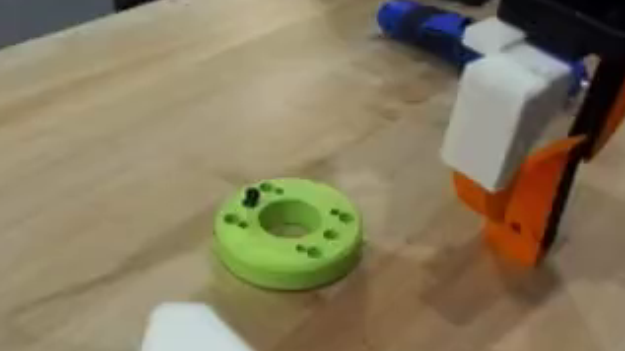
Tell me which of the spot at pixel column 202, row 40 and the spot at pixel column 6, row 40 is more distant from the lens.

The spot at pixel column 6, row 40

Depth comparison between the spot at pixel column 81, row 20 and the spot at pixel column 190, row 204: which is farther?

The spot at pixel column 81, row 20

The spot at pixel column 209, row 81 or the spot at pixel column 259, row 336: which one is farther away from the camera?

The spot at pixel column 209, row 81

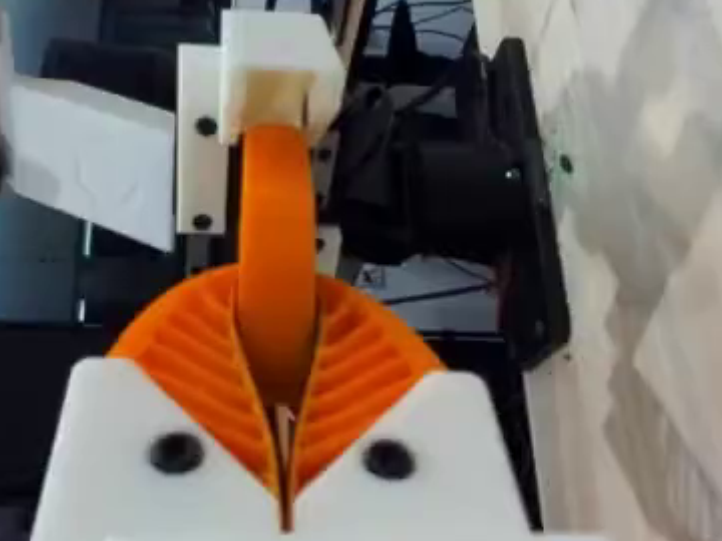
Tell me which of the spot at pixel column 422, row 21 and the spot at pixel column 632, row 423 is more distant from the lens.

The spot at pixel column 422, row 21

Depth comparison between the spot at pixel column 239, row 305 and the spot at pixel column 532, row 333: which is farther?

The spot at pixel column 532, row 333

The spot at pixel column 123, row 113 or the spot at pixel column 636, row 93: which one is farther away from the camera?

The spot at pixel column 636, row 93

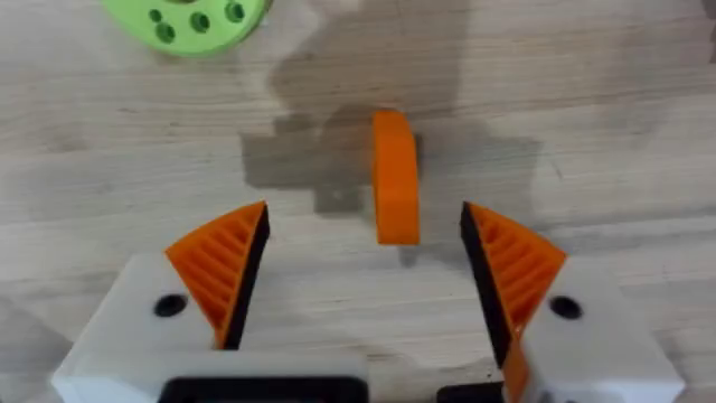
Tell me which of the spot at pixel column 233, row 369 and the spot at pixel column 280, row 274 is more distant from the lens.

The spot at pixel column 280, row 274

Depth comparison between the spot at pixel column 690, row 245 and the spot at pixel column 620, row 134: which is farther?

The spot at pixel column 690, row 245

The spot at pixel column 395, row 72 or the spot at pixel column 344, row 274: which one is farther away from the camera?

The spot at pixel column 344, row 274

